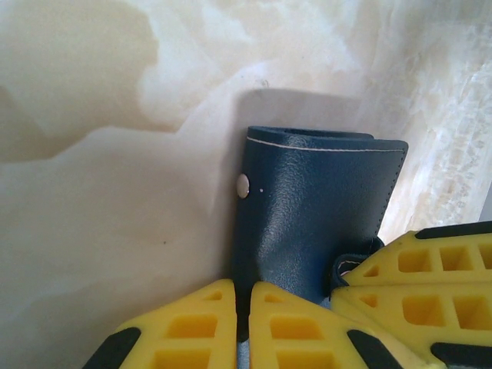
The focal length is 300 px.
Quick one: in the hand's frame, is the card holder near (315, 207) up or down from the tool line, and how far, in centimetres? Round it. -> up: 3
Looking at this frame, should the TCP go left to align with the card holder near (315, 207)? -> Nope.
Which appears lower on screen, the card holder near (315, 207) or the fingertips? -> The fingertips.
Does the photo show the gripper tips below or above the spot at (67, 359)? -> Above.
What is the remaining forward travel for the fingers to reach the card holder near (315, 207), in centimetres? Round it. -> 1
